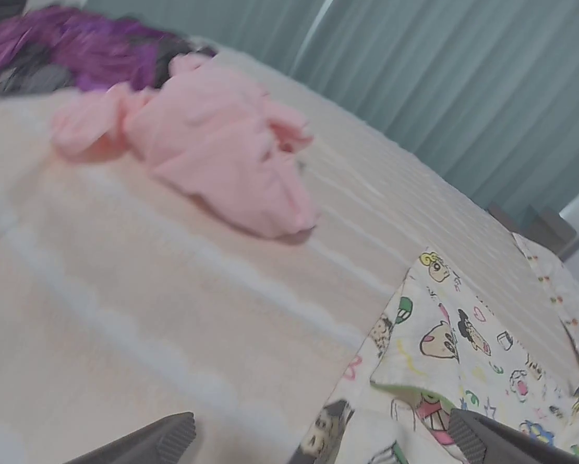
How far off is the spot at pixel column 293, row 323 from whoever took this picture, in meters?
Maybe 0.161 m.
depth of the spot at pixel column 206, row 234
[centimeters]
The depth is 19.1 cm.
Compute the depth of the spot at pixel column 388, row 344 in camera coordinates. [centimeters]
Close to 17.2 cm.
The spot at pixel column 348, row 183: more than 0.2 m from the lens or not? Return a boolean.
True
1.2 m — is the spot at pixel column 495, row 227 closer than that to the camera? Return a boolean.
True
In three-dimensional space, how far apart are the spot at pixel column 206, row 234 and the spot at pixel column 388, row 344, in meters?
About 0.151 m apart.
